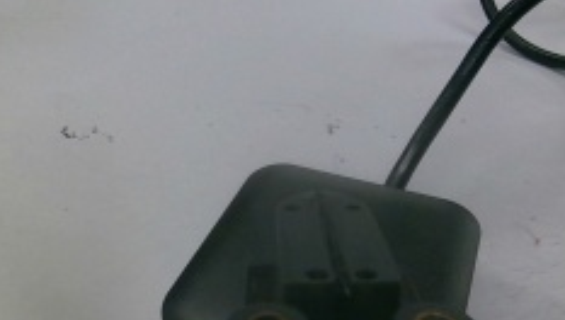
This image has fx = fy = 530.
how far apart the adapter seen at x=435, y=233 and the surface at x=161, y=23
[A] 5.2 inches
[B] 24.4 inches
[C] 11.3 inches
C
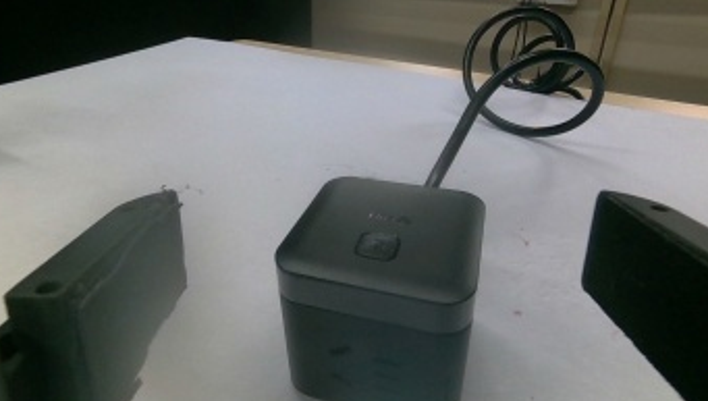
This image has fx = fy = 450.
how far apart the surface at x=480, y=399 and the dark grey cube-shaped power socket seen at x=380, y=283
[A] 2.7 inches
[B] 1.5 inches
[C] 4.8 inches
A
